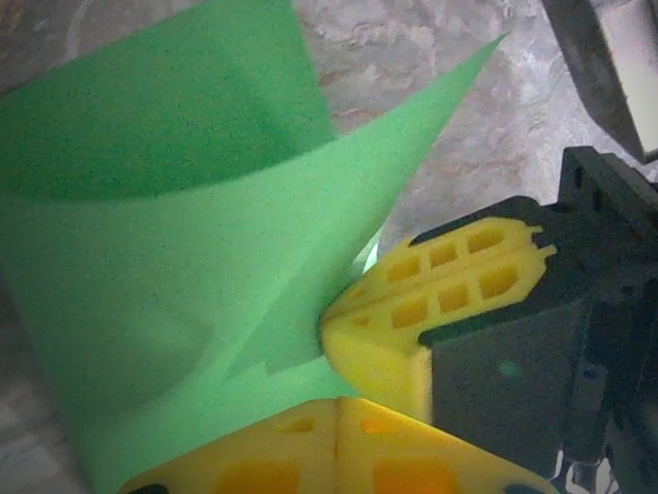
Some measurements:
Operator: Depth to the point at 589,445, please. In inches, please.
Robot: 5.6 inches.
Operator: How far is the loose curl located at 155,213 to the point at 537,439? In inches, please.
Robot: 4.2 inches.
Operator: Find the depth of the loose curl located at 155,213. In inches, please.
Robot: 4.2 inches.
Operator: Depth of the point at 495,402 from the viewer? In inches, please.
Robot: 5.1 inches.
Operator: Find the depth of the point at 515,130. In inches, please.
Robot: 8.8 inches.
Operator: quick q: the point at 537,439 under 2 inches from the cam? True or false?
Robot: False.
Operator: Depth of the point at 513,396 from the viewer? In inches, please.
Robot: 5.1 inches.
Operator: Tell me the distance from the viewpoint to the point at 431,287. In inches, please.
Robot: 5.6 inches.
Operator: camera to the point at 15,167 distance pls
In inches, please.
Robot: 3.6 inches.
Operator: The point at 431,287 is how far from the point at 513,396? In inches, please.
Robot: 1.3 inches.
